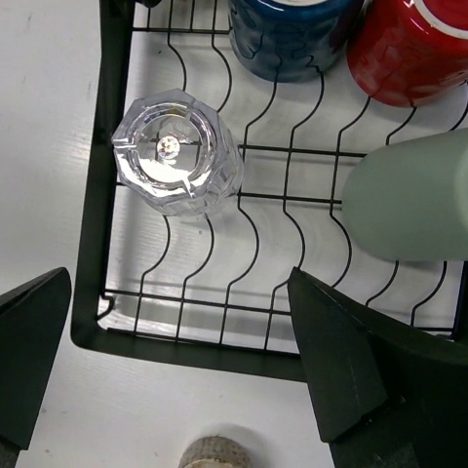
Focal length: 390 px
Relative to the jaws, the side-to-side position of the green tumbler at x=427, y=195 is 117mm right.
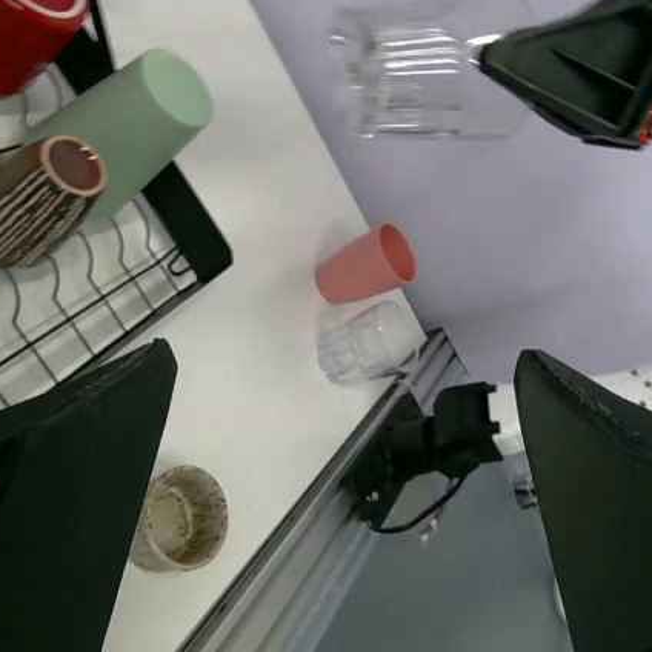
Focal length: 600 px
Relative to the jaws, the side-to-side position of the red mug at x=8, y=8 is 230mm left.
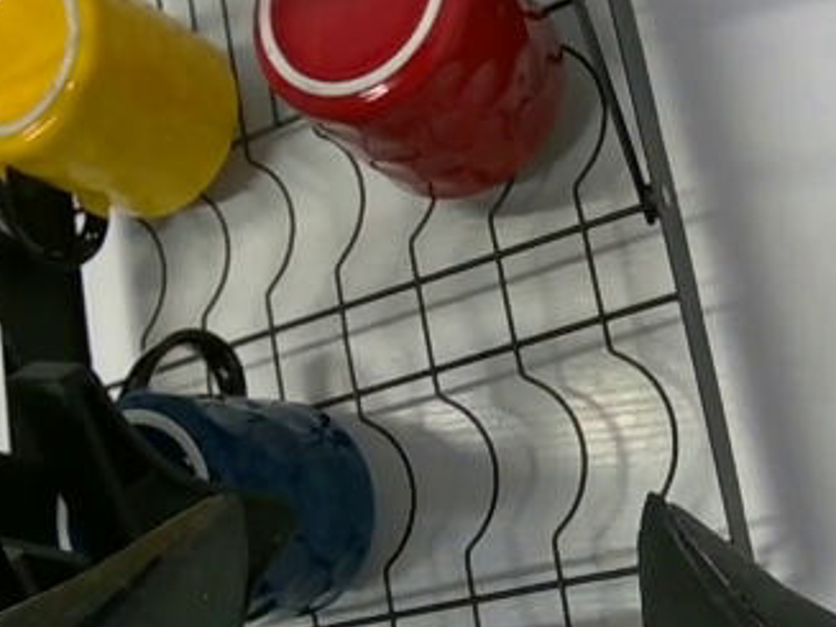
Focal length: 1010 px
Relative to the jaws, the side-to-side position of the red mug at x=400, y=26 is 19mm left.
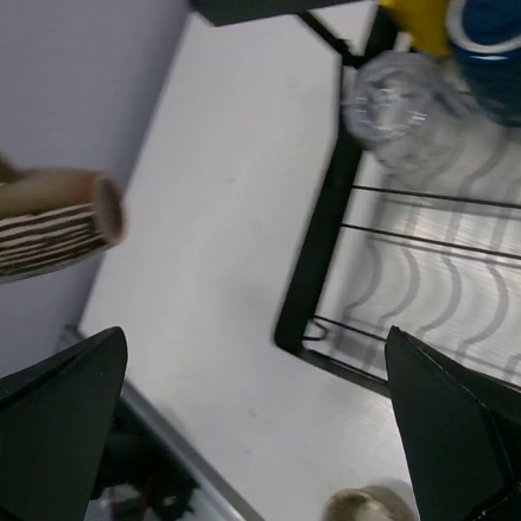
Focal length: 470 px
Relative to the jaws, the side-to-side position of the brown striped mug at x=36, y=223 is 121mm left.
